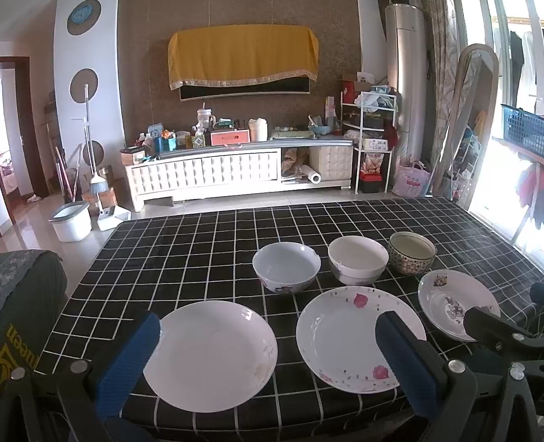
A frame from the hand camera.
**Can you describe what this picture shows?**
Several plates and bowls sit on a dark tabletop with a grid of light lines, in a room with a long white cabinet and a white shelf behind, and gripper parts show at the lower edges.

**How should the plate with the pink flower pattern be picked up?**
Gently, by its rim.

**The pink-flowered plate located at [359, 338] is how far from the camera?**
roughly 322mm

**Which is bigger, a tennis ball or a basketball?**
A basketball is bigger than a tennis ball.

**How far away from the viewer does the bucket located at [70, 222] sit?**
roughly 1272mm

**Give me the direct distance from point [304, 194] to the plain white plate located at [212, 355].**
roughly 1740mm

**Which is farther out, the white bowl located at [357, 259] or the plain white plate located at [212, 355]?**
the white bowl

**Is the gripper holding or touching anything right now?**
No, the gripper doesn't appear to be holding anything.

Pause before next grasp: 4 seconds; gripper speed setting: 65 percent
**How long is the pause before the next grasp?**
4 seconds

